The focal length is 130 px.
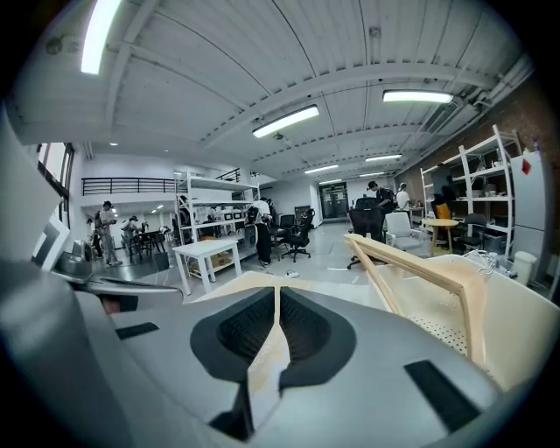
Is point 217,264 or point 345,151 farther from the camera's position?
point 345,151

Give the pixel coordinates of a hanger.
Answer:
(420, 267)

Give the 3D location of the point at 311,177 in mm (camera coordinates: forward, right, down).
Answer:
(5162, 1329, -1825)

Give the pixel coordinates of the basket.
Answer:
[516, 306]

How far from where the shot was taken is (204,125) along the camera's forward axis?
2066 mm

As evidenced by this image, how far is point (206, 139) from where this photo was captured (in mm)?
2474

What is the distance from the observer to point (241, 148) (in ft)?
10.741

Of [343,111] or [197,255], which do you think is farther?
[343,111]

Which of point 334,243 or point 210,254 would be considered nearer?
point 210,254

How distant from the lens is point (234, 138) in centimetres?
274.9

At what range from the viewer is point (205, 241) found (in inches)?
80.85

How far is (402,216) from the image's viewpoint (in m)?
1.865

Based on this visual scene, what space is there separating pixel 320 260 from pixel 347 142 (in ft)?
11.035

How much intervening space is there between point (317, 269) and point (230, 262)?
170.0 cm

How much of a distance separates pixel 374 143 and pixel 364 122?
1.364 m

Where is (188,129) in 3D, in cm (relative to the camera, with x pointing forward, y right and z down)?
(204.1, -180.7, -185.3)

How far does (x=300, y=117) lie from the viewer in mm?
1773

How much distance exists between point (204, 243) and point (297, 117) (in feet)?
7.918

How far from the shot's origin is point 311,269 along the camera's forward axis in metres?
2.270
